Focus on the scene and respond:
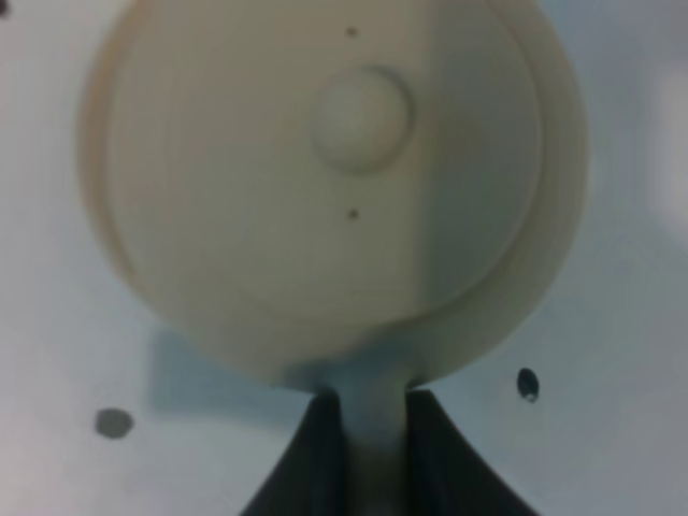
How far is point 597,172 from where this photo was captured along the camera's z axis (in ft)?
0.661

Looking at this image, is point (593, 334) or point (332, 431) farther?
point (593, 334)

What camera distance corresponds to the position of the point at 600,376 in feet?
0.653

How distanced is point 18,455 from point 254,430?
0.061 m

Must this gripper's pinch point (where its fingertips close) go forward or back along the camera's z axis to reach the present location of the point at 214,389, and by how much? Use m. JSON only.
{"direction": "forward", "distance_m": 0.060}

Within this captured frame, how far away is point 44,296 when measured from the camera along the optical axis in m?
0.175

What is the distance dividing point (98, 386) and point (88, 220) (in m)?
0.044

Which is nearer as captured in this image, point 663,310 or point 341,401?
point 341,401

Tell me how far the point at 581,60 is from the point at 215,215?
0.400 feet

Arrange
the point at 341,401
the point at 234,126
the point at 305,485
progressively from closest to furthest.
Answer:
the point at 305,485 → the point at 341,401 → the point at 234,126

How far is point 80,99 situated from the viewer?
17.6cm

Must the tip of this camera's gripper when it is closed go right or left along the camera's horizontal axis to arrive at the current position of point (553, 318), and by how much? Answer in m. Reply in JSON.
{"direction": "right", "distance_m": 0.059}

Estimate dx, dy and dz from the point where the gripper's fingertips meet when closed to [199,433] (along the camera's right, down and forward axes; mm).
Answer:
(-42, 18, 59)

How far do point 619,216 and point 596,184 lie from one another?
0.041ft

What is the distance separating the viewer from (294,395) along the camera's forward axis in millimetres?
183

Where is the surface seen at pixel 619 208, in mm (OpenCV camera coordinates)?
(84, -16, 202)

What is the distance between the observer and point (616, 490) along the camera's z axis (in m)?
0.198

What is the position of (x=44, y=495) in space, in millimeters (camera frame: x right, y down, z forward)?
(-79, 62, 172)

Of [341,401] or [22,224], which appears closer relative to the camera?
[341,401]

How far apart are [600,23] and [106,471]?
193 mm

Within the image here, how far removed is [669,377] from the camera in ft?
0.665

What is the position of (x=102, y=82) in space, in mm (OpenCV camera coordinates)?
(-63, -46, 171)

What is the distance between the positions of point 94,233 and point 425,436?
0.116 m

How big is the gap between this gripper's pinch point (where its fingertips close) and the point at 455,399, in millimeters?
77

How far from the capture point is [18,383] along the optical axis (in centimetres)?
17.3

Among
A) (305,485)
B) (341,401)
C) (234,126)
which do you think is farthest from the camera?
(234,126)

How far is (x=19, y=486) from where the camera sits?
0.172m
